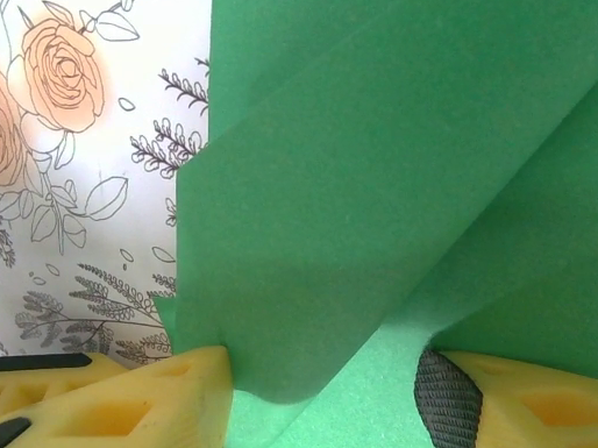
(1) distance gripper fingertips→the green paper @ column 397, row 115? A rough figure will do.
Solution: The straight-line distance between the gripper tips and the green paper @ column 397, row 115 is 5 centimetres.
